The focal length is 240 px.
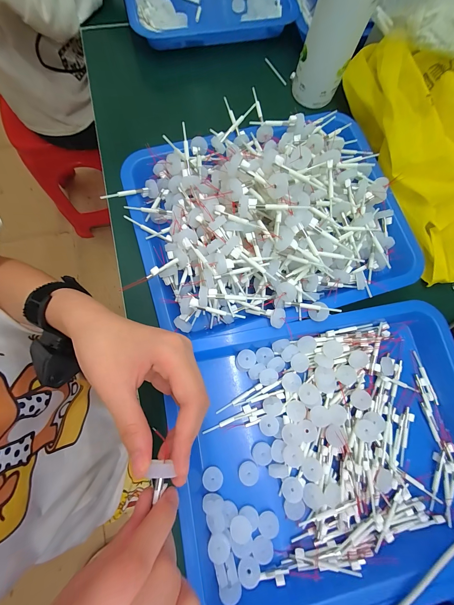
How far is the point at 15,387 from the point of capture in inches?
9.84

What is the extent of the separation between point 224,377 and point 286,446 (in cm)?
9.6

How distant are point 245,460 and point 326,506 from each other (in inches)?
3.52

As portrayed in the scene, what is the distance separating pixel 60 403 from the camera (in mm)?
303

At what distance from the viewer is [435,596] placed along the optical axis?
0.706 ft

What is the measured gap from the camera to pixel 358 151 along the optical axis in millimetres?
321

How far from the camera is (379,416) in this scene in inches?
10.24

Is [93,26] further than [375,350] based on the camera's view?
Yes

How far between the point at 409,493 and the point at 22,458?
42.2 centimetres

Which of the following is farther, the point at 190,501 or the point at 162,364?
the point at 190,501

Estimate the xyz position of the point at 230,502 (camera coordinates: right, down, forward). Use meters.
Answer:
(0.004, 0.208, 0.248)

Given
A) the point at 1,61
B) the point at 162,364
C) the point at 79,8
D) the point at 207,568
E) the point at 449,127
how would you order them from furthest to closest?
the point at 1,61 → the point at 79,8 → the point at 449,127 → the point at 207,568 → the point at 162,364

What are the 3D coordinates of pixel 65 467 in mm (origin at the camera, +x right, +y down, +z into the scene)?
(-212, 216, 312)

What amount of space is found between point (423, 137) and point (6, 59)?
747mm

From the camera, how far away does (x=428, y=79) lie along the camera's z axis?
298 millimetres

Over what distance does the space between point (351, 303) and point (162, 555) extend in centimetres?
26.9

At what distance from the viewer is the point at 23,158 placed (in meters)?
0.734

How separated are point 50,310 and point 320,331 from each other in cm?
27.4

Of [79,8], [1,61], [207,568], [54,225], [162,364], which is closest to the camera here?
[162,364]

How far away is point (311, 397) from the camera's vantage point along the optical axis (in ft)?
0.835

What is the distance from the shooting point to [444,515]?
0.838 feet

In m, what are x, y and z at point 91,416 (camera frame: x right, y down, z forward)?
(-0.204, 0.172, 0.359)

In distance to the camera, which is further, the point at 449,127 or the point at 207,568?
the point at 449,127
